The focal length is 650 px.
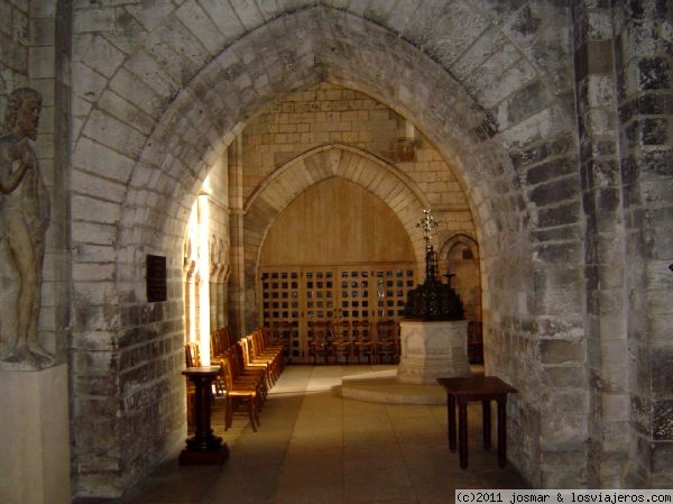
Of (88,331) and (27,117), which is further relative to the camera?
(88,331)

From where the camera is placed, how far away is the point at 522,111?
14.8 ft

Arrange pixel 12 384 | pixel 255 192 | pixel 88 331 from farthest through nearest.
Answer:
1. pixel 255 192
2. pixel 88 331
3. pixel 12 384

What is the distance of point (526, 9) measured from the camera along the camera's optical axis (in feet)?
14.6

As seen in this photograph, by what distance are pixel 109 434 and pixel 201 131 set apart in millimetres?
2591

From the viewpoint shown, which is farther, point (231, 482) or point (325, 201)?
point (325, 201)

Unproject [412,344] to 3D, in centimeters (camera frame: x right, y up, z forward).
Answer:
(102, -123, 873)

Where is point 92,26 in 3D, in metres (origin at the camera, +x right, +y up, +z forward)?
(-1.78, 1.64, 4.75)

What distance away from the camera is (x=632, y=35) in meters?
3.97

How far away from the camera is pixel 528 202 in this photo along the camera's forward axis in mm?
4543

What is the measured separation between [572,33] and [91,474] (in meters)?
4.58

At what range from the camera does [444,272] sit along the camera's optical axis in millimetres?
11508

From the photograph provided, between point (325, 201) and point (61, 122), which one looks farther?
point (325, 201)

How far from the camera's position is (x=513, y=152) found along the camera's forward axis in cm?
457

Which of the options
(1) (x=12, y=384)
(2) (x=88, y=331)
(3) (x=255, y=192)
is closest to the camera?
(1) (x=12, y=384)

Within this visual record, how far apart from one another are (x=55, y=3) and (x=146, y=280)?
2.14 meters

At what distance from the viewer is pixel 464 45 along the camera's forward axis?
15.1 feet

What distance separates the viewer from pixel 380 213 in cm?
1238

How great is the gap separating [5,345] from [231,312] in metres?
7.35

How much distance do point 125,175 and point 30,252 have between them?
1.06 meters

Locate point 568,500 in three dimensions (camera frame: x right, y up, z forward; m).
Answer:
(1.54, -1.64, 4.32)

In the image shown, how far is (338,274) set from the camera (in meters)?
12.4

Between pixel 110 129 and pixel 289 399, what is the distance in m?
4.83
